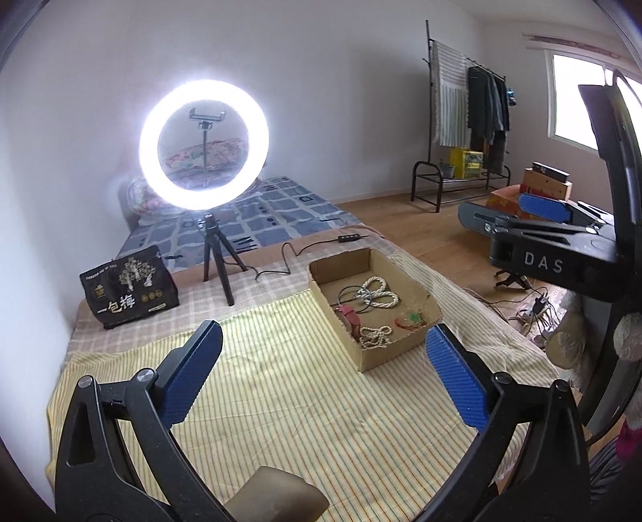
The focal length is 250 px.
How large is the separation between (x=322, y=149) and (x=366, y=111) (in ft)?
1.686

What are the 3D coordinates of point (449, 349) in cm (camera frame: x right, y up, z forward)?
(5.1, -3.9, 8.5)

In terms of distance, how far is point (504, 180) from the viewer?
2.439 metres

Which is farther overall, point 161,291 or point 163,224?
point 163,224

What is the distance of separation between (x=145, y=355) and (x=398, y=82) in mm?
2419

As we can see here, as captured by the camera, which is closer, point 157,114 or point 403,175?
point 157,114

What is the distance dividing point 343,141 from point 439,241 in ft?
3.522

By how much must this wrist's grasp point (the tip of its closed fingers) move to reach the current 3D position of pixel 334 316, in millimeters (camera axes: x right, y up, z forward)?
(21, -68, 262)

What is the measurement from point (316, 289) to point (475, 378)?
400mm

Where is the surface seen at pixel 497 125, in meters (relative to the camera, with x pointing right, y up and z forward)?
(1.576, 1.151, 1.581)

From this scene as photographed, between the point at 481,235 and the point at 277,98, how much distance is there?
171.4cm

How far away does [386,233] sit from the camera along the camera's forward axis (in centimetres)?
153.3

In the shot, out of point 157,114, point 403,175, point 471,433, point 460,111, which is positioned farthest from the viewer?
point 403,175

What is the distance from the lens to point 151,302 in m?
0.463

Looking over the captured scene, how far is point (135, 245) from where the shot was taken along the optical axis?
0.861m

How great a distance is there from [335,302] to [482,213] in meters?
0.394

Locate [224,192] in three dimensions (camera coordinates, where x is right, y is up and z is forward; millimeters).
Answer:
(-200, 125, 467)

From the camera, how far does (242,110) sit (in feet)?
1.287

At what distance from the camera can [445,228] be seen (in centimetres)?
158.7

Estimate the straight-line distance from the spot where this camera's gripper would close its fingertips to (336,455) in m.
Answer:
0.253

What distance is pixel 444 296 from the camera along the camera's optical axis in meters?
0.496

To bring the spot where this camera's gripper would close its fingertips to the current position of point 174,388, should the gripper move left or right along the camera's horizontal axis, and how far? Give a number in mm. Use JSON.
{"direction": "left", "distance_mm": 48}

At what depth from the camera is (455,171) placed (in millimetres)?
1959

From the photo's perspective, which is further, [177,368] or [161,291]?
[161,291]

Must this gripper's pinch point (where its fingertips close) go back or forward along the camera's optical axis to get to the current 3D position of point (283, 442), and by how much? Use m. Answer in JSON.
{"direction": "forward", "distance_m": 0.126}

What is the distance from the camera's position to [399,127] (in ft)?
6.398

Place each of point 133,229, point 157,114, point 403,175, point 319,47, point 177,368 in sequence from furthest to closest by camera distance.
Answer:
point 403,175 → point 319,47 → point 133,229 → point 157,114 → point 177,368
